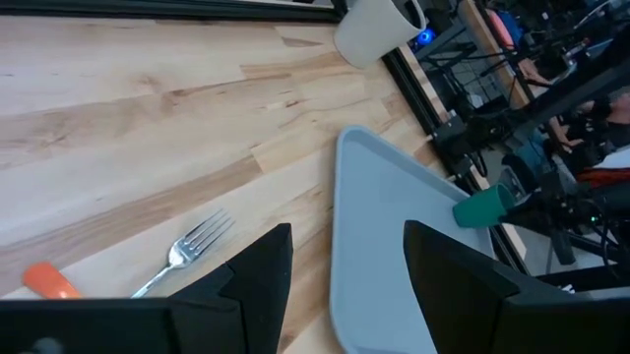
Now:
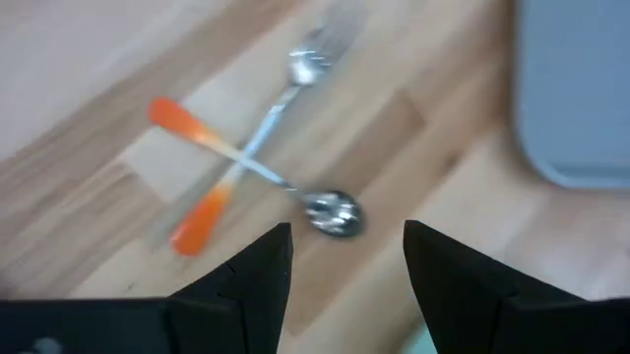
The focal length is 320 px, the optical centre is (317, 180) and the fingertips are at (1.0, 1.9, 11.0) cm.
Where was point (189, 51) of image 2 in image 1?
[84, 229]
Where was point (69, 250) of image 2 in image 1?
out of view
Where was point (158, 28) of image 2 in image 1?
[64, 209]
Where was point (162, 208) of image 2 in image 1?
out of view
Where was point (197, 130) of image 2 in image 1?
[65, 294]
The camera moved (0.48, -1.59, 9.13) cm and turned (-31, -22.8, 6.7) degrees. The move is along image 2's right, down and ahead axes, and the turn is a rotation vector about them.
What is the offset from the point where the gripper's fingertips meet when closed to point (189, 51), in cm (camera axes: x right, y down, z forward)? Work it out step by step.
Same point in image 1: (84, 229)
Lens distortion: small
With the camera's turn undone = (84, 229) rotated by (31, 22.8, -6.7) degrees = (234, 72)
Parallax in x = 234 - 189 = 45 px
Pixels from centre = 234 - 317 = -83 px
Depth = (focal length * move right - pixels from centre * move ahead) / parallax = (320 * 0.48 - (-83) * 9.13) / 45 = (153.6 - (-757.79)) / 45 = 911.39 / 45 = 20.3 cm
Right of the camera = (x - centre x) * depth / focal length = (189 - 317) * 20.3 / 320 = -8.1 cm
Down from the camera = (y - centre y) * depth / focal length = (51 - 180) * 20.3 / 320 = -8.2 cm
From the fingertips = (right, down, depth) - fingertips = (-8.1, -8.2, 20.3) - (1.0, 1.9, 11.0) = (-9.1, -10.1, 9.3) cm
If I closed now, would that point be between the fingertips? no
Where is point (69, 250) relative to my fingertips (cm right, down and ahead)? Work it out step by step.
Same point in image 1: out of view, so can't triangulate
Depth by eye ≈ 19.4 cm
Right of the camera ≈ -15.3 cm
Down from the camera ≈ 4.3 cm
From the fingertips = (right, down, depth) - fingertips = (-15.3, 4.3, 19.4) - (1.0, 1.9, 11.0) = (-16.3, 2.4, 8.4) cm
If I closed now, would that point be between the fingertips? no
